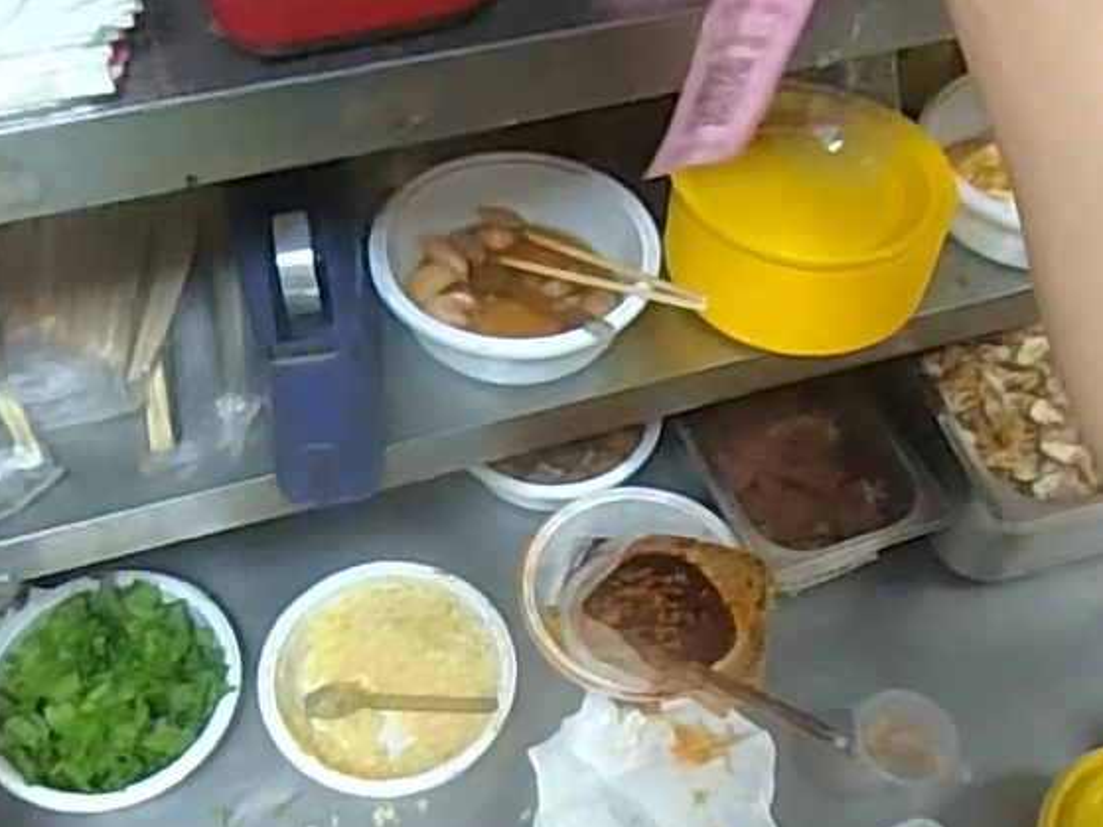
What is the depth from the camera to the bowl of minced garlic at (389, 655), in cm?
83.6
